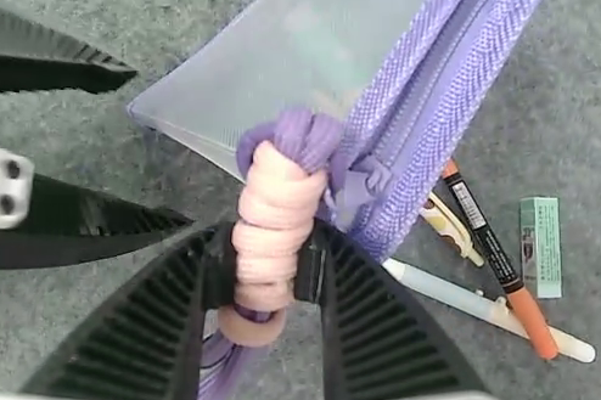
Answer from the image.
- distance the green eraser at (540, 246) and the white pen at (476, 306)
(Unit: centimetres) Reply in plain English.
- I get 5.3 cm.
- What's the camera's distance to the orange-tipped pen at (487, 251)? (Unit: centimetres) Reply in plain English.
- That's 32.3 cm.
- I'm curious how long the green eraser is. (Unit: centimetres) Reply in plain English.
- About 5.9 cm.
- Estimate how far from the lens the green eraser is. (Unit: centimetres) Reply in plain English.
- Somewhere near 32.6 cm.
